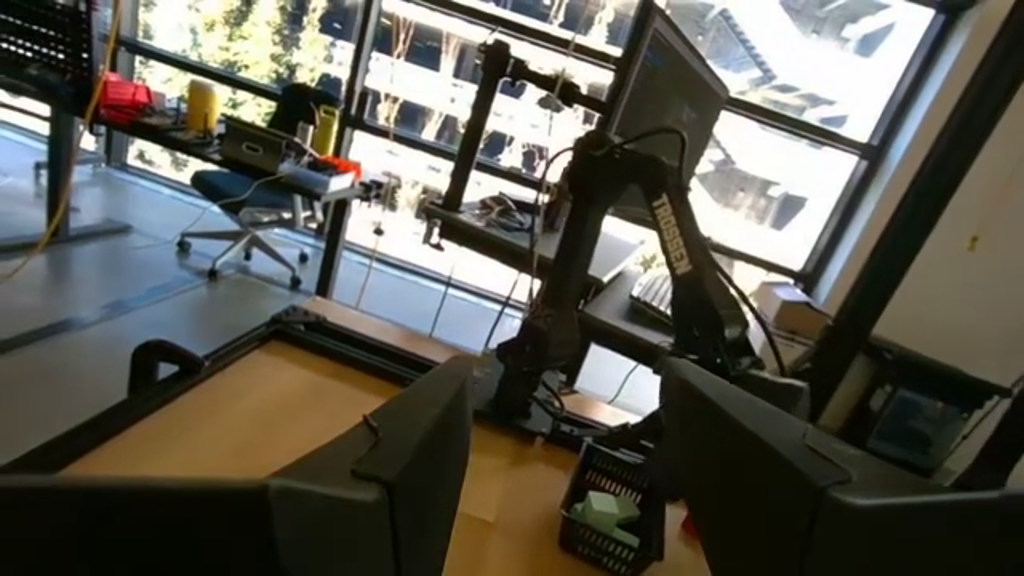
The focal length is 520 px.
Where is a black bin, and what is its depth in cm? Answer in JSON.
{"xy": [610, 472], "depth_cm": 65.9}
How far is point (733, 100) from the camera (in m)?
3.108
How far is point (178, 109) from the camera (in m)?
2.243
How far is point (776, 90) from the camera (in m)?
3.053
